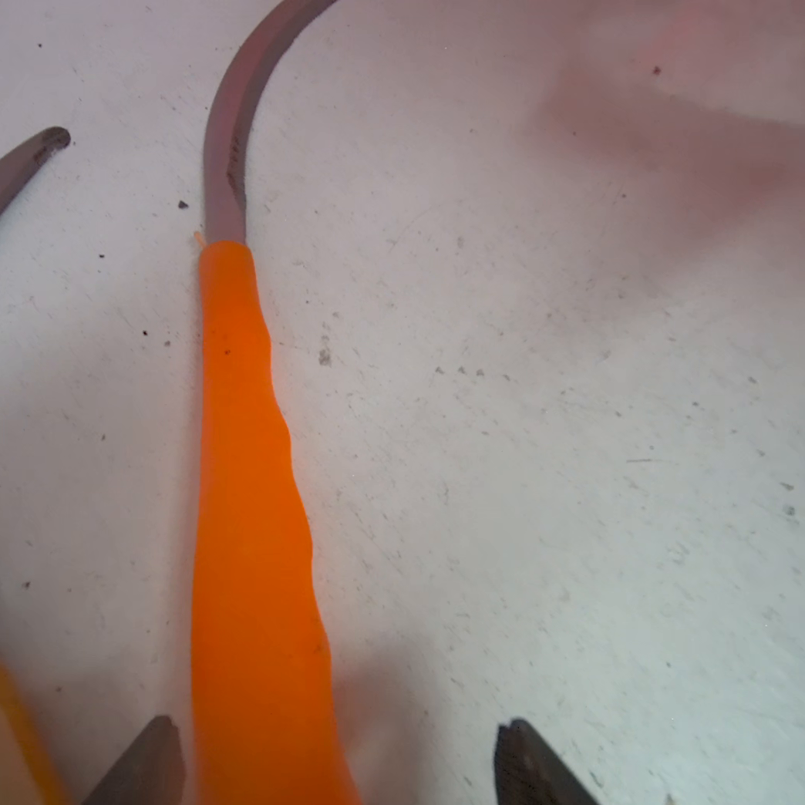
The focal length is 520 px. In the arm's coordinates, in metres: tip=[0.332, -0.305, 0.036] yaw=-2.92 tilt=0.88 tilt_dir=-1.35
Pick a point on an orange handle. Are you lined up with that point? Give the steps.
Orange handle: at (281, 801)
Where the gripper would land if lowered vertically: (334, 737)
Offset right in the picture ~ -0.010 m
Offset up in the picture ~ -0.009 m
Picture right, in the arm's axes = (cos(yaw), sin(yaw)) = (cos(-2.92), sin(-2.92)) = (-0.976, -0.220)
Picture up, in the arm's axes = (-sin(yaw), cos(yaw)) = (0.220, -0.976)
Move = offset right * picture right + offset up * picture up = -0.010 * (-0.976, -0.220) + (-0.009) * (0.220, -0.976) = (0.008, 0.011) m
Goal = tip + move = (0.332, -0.305) + (0.008, 0.011) = (0.340, -0.294) m
Length of the move = sqrt(0.008**2 + 0.011**2) = 0.014 m
Lined up (within 0.02 m)? 0.014 < 0.02, so yes
